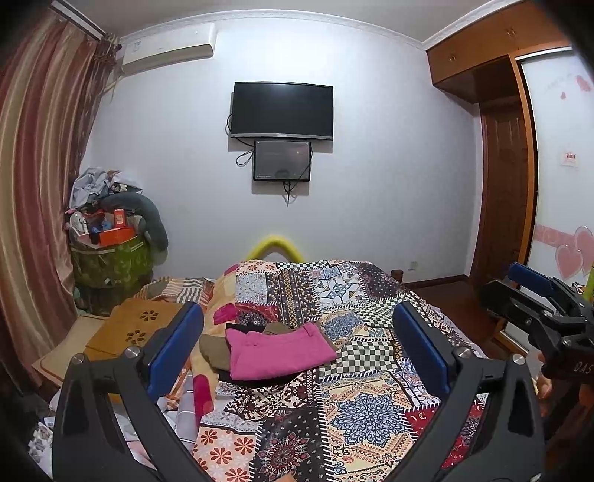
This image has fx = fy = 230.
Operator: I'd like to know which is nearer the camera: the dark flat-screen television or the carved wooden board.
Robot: the carved wooden board
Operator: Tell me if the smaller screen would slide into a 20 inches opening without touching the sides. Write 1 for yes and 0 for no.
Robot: 1
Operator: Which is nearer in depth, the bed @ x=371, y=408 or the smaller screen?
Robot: the bed
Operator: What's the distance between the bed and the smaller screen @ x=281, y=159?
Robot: 58.3 inches
